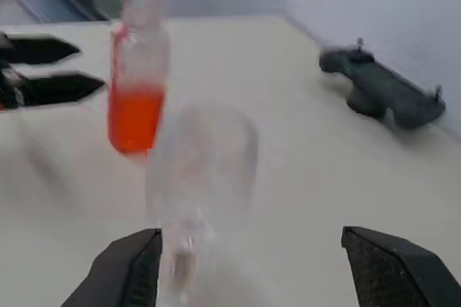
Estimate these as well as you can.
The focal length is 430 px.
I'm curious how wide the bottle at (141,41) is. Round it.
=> Something like 6 centimetres.
